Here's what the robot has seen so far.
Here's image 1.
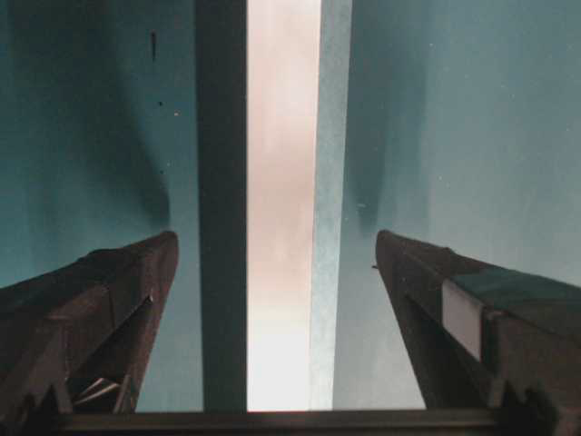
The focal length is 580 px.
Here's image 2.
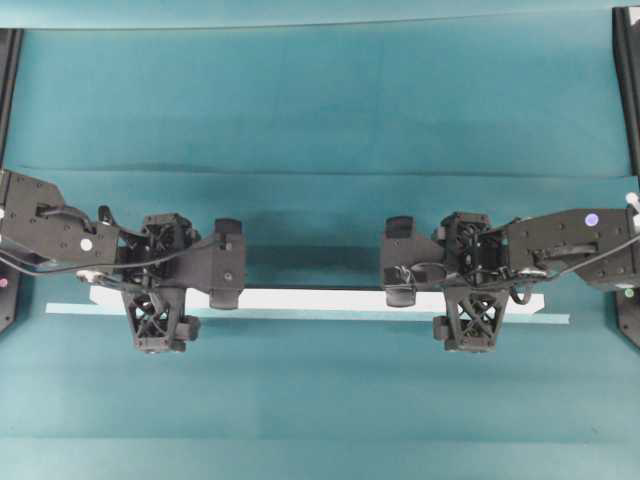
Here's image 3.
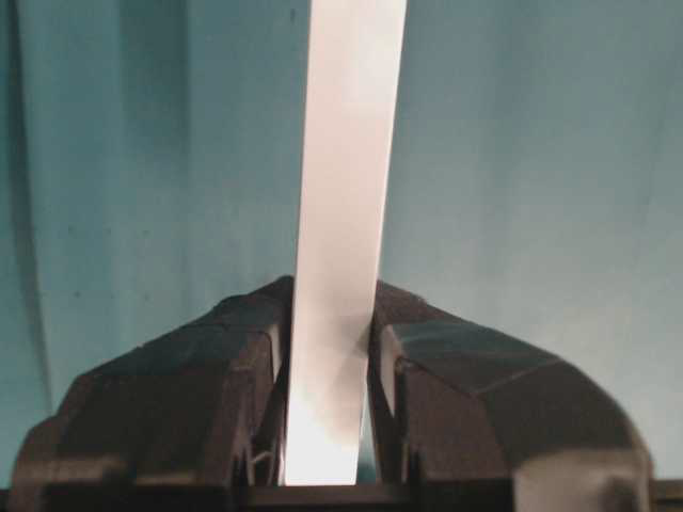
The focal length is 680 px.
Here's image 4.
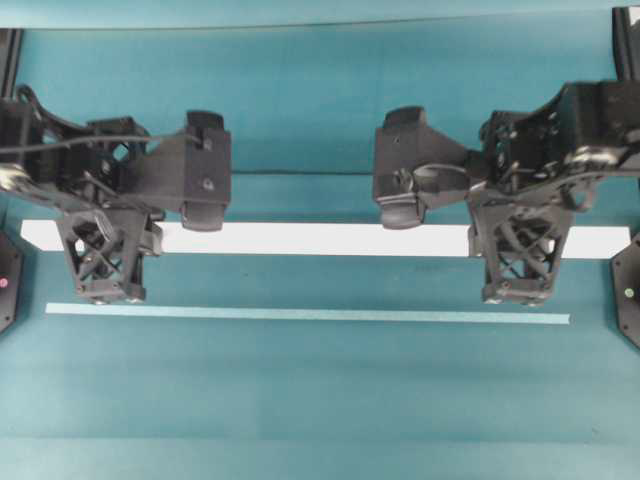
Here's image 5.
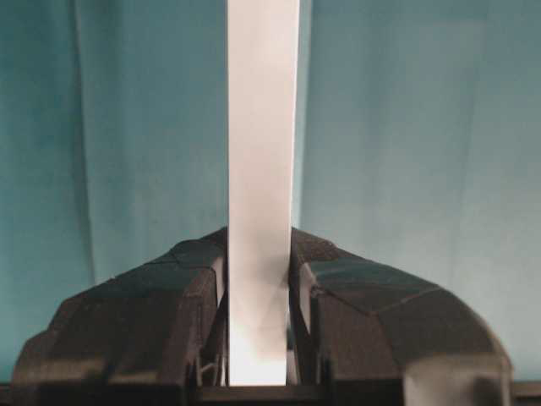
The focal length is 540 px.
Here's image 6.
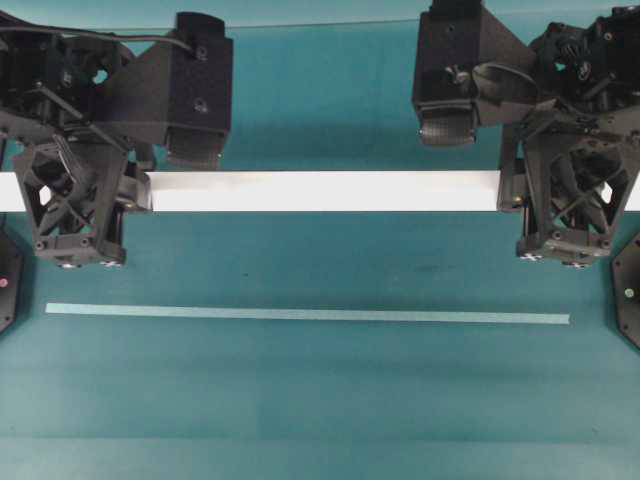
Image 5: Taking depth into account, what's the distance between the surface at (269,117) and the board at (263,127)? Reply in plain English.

The distance from the surface at (269,117) to the board at (263,127) is 0.3 centimeters.

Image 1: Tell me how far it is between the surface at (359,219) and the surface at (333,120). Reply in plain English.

The surface at (359,219) and the surface at (333,120) are 3.1 centimeters apart.

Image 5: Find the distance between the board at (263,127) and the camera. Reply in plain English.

The z-distance from the camera to the board at (263,127) is 12.0 centimeters.

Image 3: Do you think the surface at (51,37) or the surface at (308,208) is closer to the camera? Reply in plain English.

Comparing how far the surface at (51,37) and the surface at (308,208) are from the camera, the nearer is the surface at (308,208).

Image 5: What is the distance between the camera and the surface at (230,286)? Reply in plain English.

The surface at (230,286) sits 13.1 centimeters from the camera.

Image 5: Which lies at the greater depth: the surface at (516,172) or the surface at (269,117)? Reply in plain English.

Of the pair the surface at (516,172) and the surface at (269,117), the one farther out is the surface at (516,172).

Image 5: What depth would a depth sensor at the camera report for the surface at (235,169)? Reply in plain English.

Relative to the camera, the surface at (235,169) sits at a depth of 12.3 centimeters.

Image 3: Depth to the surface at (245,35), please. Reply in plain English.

The depth at the surface at (245,35) is 34.7 centimeters.

